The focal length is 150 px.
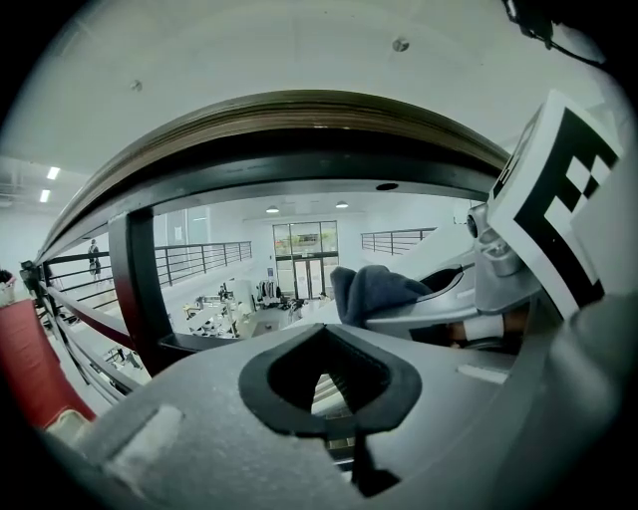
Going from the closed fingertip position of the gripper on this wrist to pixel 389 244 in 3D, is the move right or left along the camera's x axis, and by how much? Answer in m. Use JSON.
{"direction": "right", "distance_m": 2.388}

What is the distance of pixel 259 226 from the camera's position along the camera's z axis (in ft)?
24.62

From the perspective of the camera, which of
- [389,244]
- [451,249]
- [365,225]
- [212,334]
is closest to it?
[451,249]

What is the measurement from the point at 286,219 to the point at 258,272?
320.4cm

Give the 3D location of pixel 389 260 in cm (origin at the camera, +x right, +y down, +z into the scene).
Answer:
(240.7, 30.6, 529.7)

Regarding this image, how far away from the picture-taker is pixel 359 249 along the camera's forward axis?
26.684ft

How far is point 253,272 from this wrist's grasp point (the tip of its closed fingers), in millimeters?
8472

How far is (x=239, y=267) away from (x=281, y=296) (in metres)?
3.17

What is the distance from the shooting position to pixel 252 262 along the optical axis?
701.4cm

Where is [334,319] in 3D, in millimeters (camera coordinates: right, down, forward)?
(126, 796, 1698)

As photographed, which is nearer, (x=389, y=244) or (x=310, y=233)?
(x=389, y=244)

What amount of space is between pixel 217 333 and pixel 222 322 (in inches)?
31.25

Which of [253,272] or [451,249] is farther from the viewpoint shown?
[253,272]

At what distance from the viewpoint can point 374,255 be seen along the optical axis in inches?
258.62

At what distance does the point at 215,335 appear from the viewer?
365.0 cm

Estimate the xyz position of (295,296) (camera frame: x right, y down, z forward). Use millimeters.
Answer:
(-1578, 2481, 8192)

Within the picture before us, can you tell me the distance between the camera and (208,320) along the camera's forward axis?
11.924 feet

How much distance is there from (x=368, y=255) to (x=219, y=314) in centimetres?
666.8

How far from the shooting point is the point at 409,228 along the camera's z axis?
415.1 cm

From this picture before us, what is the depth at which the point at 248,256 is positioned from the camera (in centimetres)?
732.0

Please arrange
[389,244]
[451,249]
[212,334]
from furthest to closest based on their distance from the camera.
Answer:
[389,244]
[212,334]
[451,249]

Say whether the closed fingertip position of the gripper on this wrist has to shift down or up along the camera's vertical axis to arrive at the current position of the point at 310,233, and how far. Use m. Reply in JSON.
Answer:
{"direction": "up", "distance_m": 1.056}

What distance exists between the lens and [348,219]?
797.2cm

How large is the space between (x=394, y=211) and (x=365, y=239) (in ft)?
9.30

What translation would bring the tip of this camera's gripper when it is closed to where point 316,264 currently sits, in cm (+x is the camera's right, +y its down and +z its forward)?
(-40.4, 61.8, 808.8)

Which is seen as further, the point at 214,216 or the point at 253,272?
the point at 253,272

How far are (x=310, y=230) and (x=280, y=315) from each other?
15.076ft
